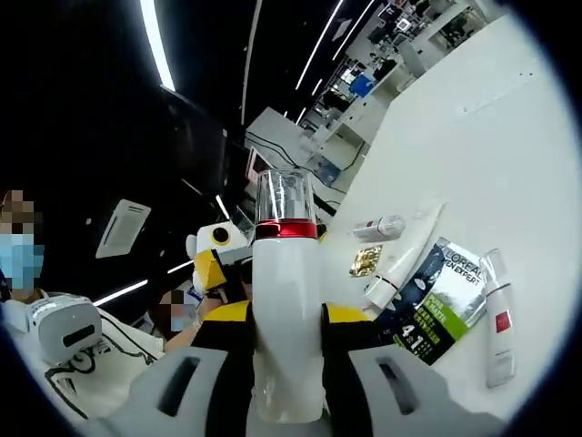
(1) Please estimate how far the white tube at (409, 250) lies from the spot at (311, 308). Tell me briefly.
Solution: Close to 0.201 metres.
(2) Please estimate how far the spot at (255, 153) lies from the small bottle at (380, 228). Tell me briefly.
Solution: Close to 0.523 metres.
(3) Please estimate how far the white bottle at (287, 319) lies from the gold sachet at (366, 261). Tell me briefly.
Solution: Close to 0.287 metres.
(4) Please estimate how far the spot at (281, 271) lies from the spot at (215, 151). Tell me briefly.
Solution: Close to 0.654 metres.
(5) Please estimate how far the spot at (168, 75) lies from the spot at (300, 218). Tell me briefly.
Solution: Close to 2.117 metres.
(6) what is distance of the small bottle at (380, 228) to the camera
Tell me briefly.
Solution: It's about 0.314 metres away.
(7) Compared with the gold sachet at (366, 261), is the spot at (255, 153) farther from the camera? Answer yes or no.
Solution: Yes
